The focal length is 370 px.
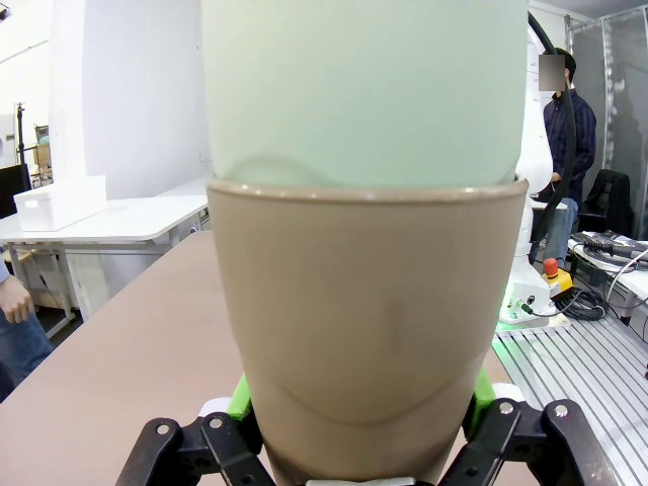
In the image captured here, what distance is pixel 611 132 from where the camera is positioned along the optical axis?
250.7cm

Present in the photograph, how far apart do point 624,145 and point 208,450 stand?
11.919ft

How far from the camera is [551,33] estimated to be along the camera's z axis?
2831mm

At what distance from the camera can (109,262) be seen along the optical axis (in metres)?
1.827

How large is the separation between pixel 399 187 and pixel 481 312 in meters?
0.035

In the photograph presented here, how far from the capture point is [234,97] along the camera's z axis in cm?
6.4

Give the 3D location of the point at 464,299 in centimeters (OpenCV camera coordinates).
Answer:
(2.8, 1.0, 7.0)

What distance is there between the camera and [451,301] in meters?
0.068

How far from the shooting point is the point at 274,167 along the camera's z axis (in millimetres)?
65

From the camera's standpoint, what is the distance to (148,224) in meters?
1.093

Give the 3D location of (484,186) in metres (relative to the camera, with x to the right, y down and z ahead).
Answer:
(0.030, -0.012, 0.064)

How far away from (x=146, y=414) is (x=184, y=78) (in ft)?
9.803

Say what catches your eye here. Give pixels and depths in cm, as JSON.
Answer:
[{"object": "tan cup", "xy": [365, 335], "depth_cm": 6.9}, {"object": "mint cup", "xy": [365, 92], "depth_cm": 5.7}]

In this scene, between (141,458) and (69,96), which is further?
(69,96)

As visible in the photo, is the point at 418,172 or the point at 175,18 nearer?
the point at 418,172

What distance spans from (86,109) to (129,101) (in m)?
0.445

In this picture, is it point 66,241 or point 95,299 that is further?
point 95,299

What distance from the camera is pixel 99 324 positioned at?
1.603ft
